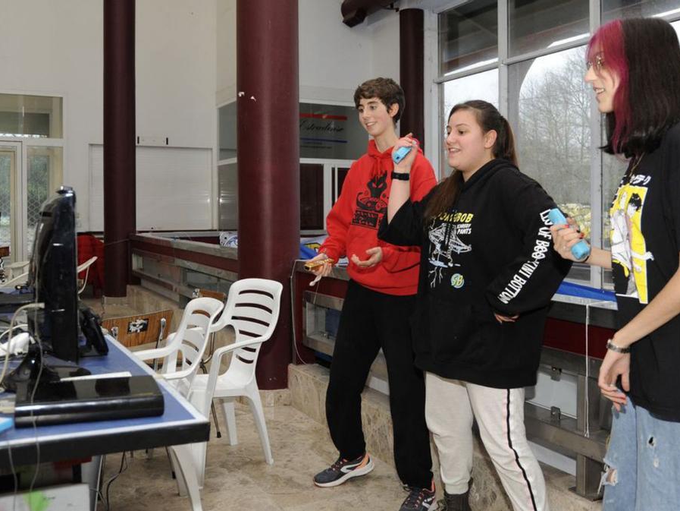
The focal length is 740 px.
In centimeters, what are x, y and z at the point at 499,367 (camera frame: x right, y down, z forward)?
(46, 32, 212)

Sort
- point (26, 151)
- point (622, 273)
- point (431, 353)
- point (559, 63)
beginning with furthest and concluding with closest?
point (26, 151) → point (559, 63) → point (431, 353) → point (622, 273)

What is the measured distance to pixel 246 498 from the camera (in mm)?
2995

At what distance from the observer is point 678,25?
685 centimetres

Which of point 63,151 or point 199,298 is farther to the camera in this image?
point 63,151

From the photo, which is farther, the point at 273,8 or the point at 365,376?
the point at 273,8

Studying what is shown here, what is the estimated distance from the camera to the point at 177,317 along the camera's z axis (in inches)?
255

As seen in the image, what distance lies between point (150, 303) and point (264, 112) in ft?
13.2

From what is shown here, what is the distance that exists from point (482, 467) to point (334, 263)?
3.63ft

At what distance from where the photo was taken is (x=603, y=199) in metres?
7.74

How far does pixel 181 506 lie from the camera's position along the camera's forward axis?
2907 mm

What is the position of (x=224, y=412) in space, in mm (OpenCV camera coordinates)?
(-577, 787, 3729)

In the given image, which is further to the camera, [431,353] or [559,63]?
[559,63]

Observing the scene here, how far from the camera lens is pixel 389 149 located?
288 cm

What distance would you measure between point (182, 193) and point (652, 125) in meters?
11.0

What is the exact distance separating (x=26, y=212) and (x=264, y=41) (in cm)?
810

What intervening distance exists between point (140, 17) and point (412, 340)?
1023cm

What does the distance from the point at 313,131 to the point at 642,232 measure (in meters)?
10.4

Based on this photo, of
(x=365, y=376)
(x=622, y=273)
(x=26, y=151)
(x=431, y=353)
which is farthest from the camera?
(x=26, y=151)

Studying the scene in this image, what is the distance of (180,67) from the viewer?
11777mm

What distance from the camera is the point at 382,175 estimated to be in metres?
2.91

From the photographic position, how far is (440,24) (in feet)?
33.5

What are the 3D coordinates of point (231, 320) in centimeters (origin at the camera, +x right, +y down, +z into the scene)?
(-53, 32, 365)
